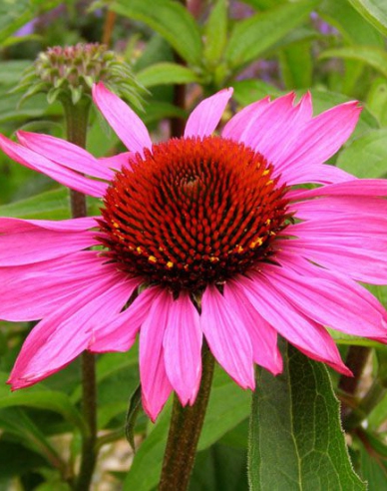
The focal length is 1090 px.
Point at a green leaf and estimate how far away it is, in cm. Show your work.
Location: (133, 416)
Opposite edges: (132, 449), (139, 384)
Size in the image = sqrt((139 - 132)^2 + (449 - 384)^2) = 65 px
Real size ≈ 1.3 cm
Depth = focal length * real size / size in the image = 1090 * 1.3 / 65 = 21.8 cm
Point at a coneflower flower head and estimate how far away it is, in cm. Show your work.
Location: (79, 74)
Opposite edges: (24, 73), (133, 75)
Size in the image = sqrt((133 - 24)^2 + (75 - 73)^2) = 109 px
Real size ≈ 2.8 cm
Depth = focal length * real size / size in the image = 1090 * 2.8 / 109 = 28.0 cm
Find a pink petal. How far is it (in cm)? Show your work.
Location: (155, 356)
Opposite edges: (152, 420), (160, 289)
Size in the image = sqrt((160 - 152)^2 + (420 - 289)^2) = 131 px
Real size ≈ 2.6 cm
Depth = focal length * real size / size in the image = 1090 * 2.6 / 131 = 21.6 cm
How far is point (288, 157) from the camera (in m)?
0.258
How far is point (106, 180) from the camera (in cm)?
26.9
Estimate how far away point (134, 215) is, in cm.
24.3
